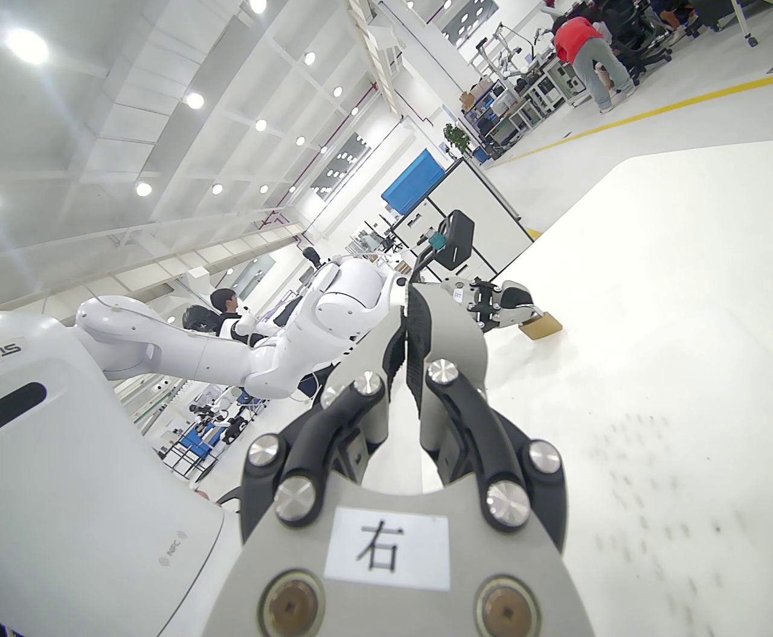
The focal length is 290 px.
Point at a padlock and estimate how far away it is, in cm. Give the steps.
Pixel: (540, 324)
Opposite edges: (526, 335), (556, 319)
Size in the image = sqrt((556 - 526)**2 + (335 - 319)**2) = 34 px
Actual size ~ 4.2 cm
Depth = focal length * actual size / size in the image = 290 * 4.2 / 34 = 35.8 cm
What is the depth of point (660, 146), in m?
1.964
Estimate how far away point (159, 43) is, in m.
2.370
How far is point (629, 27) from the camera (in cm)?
303.9
